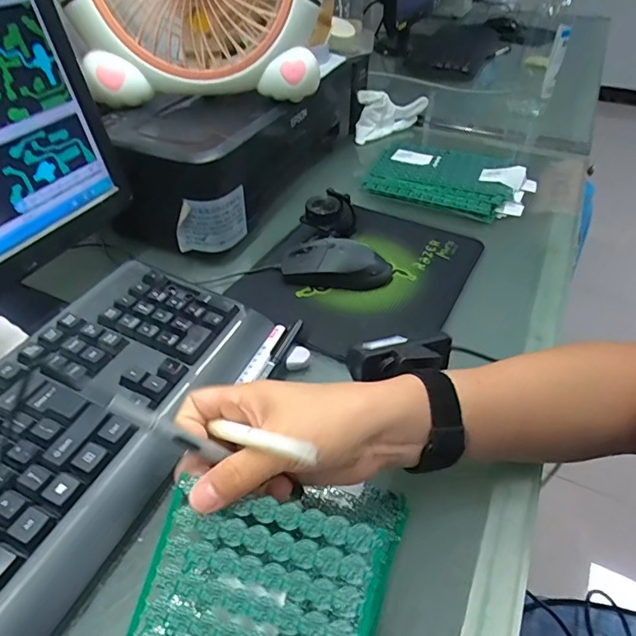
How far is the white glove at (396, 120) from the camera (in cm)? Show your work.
Opposite edges: (357, 100), (428, 100)
Actual size: about 11.8 cm
Size in pixels = 428 - 357 = 71 px
Focal length: about 470 px
Distance from the camera = focal length * actual size / size in pixels = 470 * 11.8 / 71 = 78.1 cm
